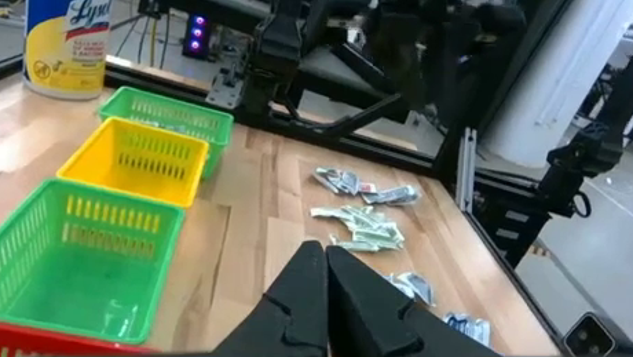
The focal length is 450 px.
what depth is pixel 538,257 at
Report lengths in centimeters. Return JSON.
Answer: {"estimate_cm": 263.6}
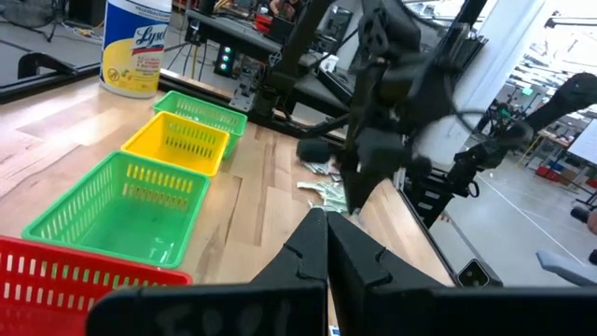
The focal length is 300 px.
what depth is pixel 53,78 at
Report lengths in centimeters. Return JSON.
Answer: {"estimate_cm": 57.0}
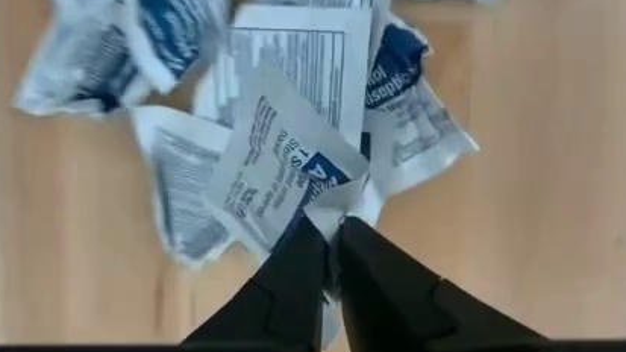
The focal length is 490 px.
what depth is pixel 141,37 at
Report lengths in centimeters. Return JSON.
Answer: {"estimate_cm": 14.3}
